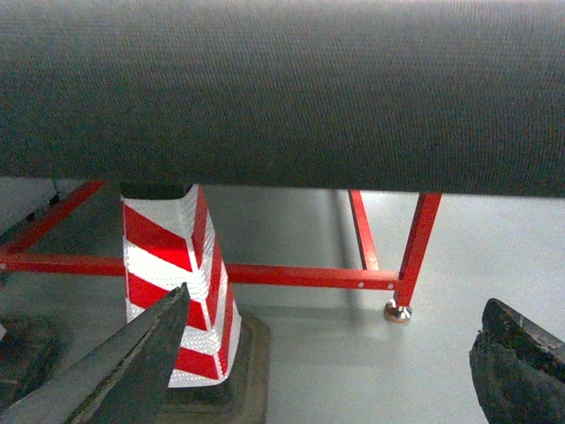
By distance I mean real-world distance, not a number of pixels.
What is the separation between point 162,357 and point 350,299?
1.064m

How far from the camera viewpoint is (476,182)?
13.7 cm

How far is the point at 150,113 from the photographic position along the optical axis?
0.420ft

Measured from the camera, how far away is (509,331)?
0.278ft

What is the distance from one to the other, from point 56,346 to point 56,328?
78mm

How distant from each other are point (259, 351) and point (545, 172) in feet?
2.812

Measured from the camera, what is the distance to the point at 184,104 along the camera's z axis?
12.5 cm

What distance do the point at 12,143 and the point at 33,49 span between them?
0.040 m

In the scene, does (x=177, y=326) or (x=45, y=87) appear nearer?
(x=177, y=326)

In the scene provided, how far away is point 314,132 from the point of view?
0.414 ft

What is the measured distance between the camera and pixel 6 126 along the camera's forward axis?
0.136m

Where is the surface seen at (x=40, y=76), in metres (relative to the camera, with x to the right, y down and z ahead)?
(-0.089, -0.051, 0.125)

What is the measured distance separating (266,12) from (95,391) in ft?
0.378

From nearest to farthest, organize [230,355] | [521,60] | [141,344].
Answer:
[141,344] < [521,60] < [230,355]

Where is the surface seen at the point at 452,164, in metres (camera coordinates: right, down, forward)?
(0.061, -0.020, 0.132)

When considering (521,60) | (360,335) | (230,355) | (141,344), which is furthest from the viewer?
(360,335)

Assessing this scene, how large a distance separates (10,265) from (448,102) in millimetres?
1238

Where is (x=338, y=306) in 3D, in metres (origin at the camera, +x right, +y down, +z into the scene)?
(0.151, 0.266, 1.079)

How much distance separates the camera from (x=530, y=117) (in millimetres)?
121

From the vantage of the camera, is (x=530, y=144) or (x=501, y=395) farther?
(x=530, y=144)

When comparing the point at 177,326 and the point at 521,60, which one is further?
the point at 521,60

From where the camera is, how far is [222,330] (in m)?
0.721

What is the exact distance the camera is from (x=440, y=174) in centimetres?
13.5
